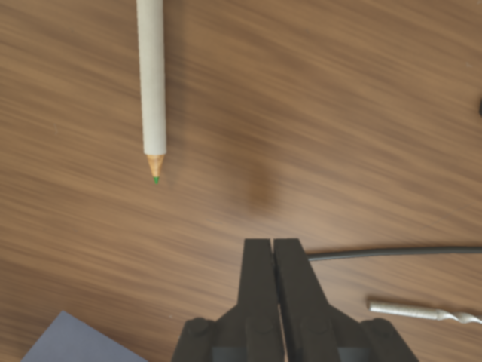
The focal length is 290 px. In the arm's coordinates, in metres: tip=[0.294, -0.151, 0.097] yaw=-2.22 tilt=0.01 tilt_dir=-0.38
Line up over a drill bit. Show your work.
Drill bit: pixel (419, 311)
Where the gripper would land: (267, 230)
Error right in the image ≈ 0.075 m
Error up in the image ≈ -0.043 m
Image right, in the arm's axes = (cos(yaw), sin(yaw)) = (cos(-2.22), sin(-2.22)) = (-0.605, -0.797)
Image up, in the arm's axes = (-sin(yaw), cos(yaw)) = (0.797, -0.605)
Move = error right × image right + error up × image up = 0.075 × (-0.605, -0.797) + (-0.043) × (0.797, -0.605) = (-0.080, -0.034) m
Goal = tip + move = (0.294, -0.151) + (-0.080, -0.034) = (0.214, -0.185) m
Length of the move = √((-0.080)² + (-0.034)²) = 0.087 m
Lined up already (within 0.02 m)? 0.087 ≥ 0.02, so no
